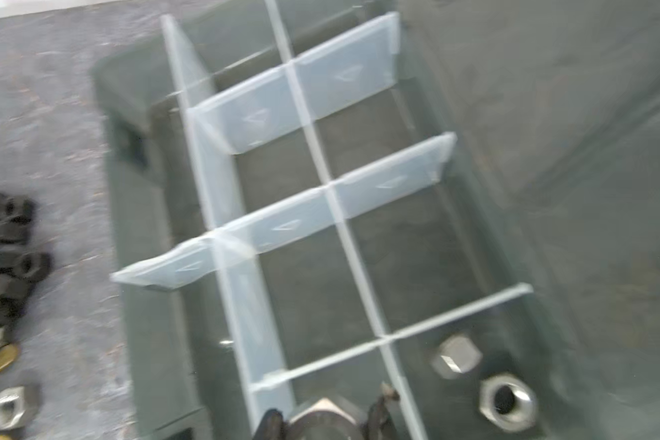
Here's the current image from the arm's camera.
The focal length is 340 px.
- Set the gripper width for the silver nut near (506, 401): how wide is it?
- 2.6 cm
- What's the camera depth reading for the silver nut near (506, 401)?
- 17.4 cm
